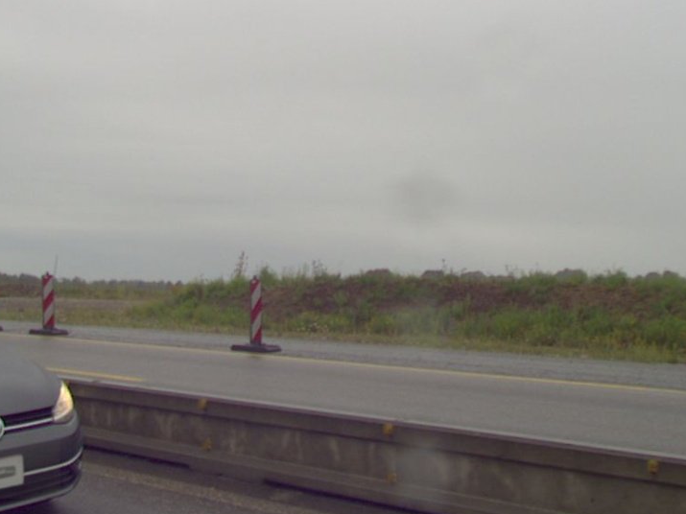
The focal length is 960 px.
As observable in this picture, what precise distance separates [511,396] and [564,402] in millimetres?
707

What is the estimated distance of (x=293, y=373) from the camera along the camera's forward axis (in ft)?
41.8

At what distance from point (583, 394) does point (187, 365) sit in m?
5.47

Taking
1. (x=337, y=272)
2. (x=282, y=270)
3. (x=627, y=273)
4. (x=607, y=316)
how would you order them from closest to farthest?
(x=607, y=316) → (x=627, y=273) → (x=337, y=272) → (x=282, y=270)

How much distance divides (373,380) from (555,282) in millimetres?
12511

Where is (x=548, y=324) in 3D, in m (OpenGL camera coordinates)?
(4.41, -1.42, -21.53)

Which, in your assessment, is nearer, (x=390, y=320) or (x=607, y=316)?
(x=607, y=316)

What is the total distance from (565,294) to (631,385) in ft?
34.1

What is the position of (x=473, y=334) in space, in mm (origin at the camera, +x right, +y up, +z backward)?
(2887, -1687, -22073)

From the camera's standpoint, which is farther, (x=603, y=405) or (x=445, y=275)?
(x=445, y=275)

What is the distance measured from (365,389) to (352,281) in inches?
608

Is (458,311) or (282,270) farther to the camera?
(282,270)

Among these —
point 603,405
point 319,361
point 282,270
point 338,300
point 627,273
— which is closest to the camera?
point 603,405

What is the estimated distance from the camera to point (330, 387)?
443 inches

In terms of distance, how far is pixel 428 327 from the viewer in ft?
75.9

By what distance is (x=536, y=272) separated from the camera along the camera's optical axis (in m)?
23.9

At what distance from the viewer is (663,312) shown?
20.8 meters

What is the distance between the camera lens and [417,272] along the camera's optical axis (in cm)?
2659

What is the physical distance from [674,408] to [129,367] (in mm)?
6925

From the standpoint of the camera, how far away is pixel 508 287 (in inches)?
926

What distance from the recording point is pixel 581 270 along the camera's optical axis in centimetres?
2375

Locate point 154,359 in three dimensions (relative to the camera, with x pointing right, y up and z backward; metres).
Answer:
(-2.91, -1.54, -14.58)

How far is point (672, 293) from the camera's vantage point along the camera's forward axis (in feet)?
70.3
